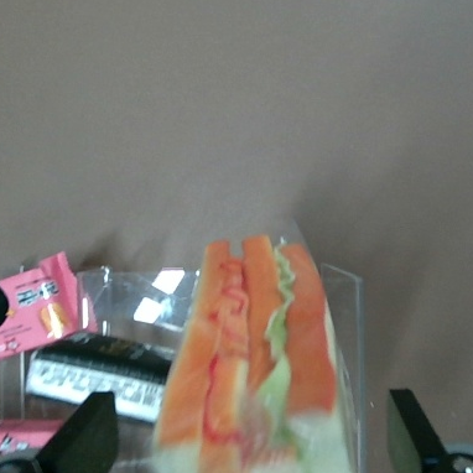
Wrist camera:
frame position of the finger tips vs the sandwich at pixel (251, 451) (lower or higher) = Higher.
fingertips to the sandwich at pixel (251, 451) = 3.3 centimeters.
